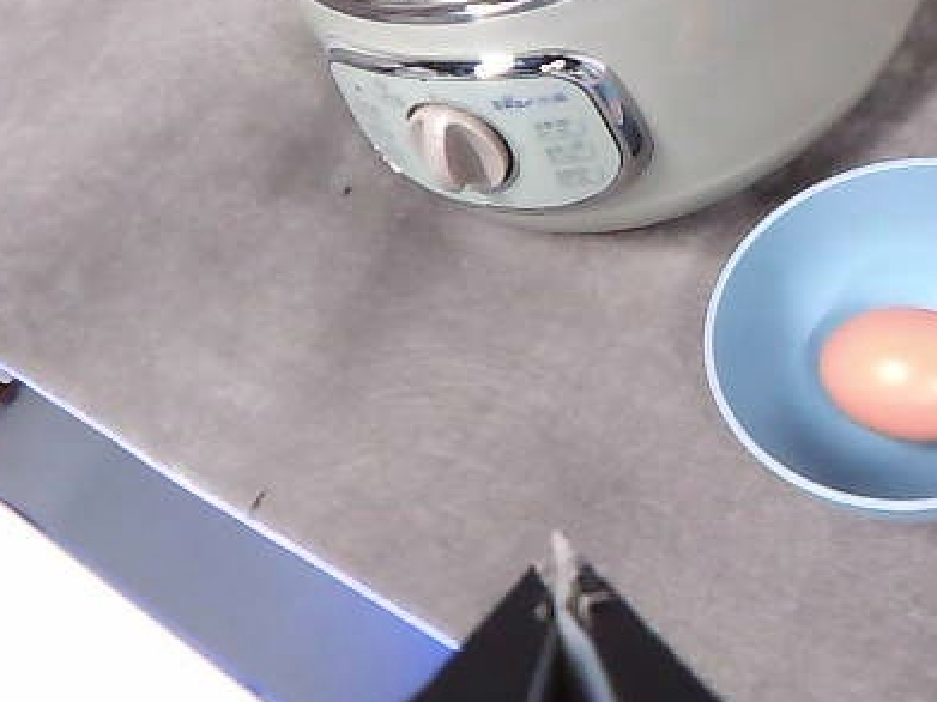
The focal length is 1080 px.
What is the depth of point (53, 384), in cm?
51.8
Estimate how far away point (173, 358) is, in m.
0.50
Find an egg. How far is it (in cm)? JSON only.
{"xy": [909, 372], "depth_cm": 33.3}
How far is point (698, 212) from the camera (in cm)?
43.7
